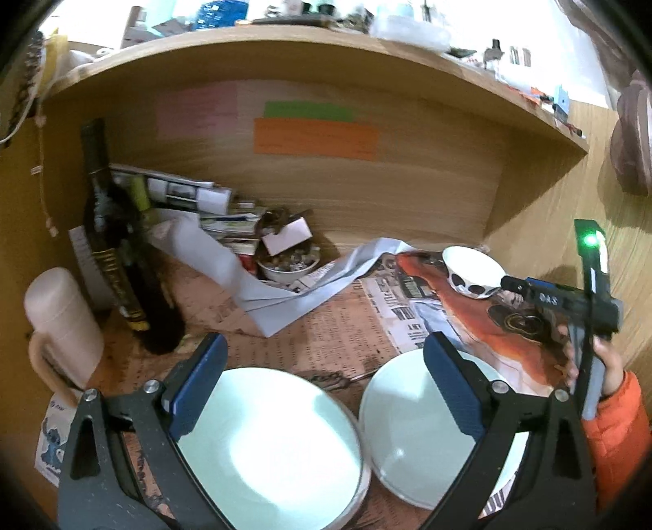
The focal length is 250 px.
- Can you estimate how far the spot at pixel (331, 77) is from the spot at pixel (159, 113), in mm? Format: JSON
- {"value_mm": 290}
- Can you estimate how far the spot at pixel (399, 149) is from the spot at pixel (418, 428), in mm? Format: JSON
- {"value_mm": 424}
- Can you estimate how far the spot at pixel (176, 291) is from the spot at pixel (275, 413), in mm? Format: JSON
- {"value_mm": 199}
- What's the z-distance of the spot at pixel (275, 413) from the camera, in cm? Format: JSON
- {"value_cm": 19.4}
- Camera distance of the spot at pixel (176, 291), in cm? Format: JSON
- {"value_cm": 28.4}
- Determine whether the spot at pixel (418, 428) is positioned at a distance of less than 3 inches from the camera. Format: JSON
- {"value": false}
